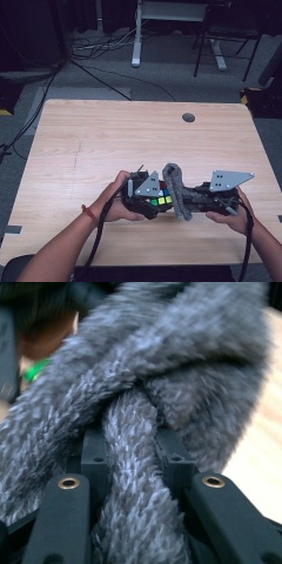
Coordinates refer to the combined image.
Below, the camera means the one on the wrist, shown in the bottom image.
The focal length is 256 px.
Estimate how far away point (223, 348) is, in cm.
8.0
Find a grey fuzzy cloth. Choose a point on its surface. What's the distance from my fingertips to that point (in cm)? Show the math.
Where the fingertips would meet: at (125, 437), depth ~ 11.2 cm
Grey fuzzy cloth: at (133, 413), depth ~ 8.4 cm
Ahead = object depth - fingertip depth = 8.4 - 11.2 = -2.8 cm
Right of the fingertips ~ 0.0 cm
Down from the fingertips ~ -1.0 cm
Straight-line distance = sqrt(ahead**2 + right**2 + down**2) = sqrt((-2.8)**2 + 0.0**2 + (-1.0)**2) = 3.0 cm
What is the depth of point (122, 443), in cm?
8.0
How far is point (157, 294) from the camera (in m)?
0.082
